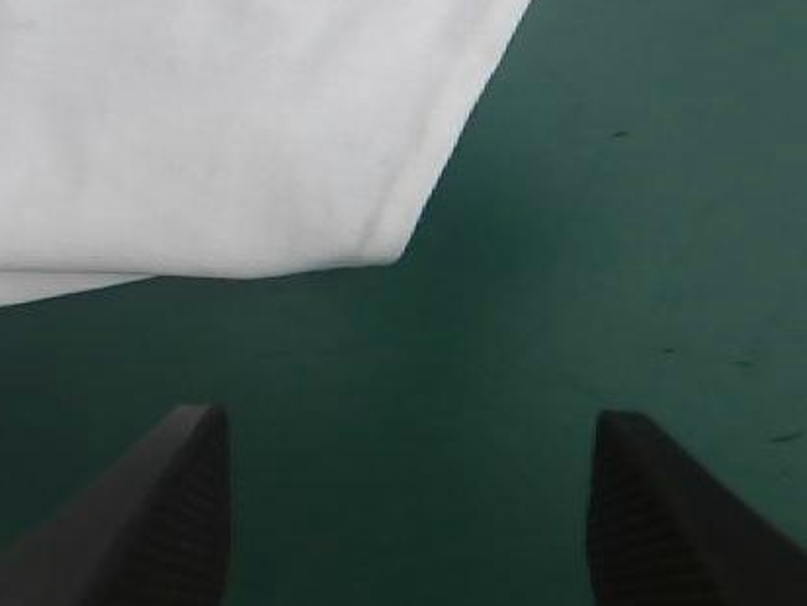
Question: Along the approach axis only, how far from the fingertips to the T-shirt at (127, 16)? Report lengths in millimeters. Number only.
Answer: 142

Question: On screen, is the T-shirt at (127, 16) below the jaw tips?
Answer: no

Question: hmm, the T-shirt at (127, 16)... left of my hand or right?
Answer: left

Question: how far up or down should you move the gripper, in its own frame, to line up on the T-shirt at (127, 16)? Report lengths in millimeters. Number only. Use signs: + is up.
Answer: 36

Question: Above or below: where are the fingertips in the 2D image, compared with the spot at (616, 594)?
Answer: above

